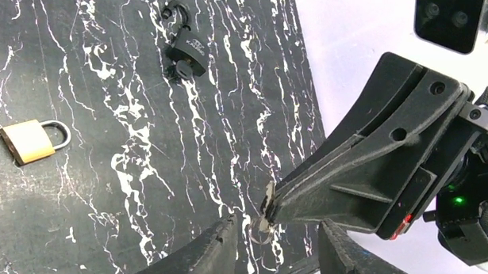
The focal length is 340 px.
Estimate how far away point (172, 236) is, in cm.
44.1
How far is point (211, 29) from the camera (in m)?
0.576
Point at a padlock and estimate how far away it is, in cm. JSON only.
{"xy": [24, 135], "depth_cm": 31.9}
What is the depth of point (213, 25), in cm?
58.3
